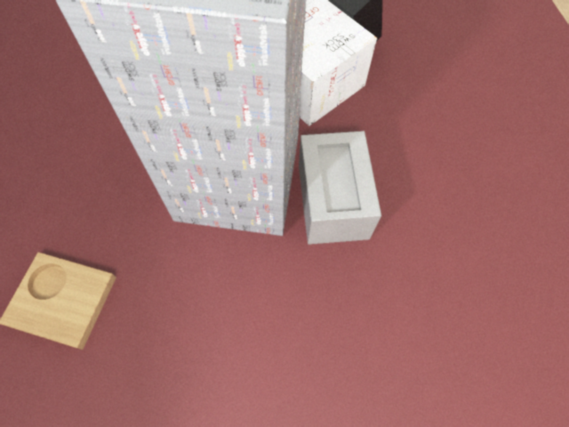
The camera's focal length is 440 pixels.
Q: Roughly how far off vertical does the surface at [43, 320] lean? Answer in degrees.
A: 90
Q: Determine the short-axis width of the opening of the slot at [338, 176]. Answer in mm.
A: 30
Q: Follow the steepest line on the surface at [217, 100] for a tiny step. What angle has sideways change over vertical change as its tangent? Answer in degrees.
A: 0
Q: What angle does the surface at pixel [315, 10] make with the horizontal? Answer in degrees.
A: 0
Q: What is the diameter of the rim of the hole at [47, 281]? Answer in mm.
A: 34
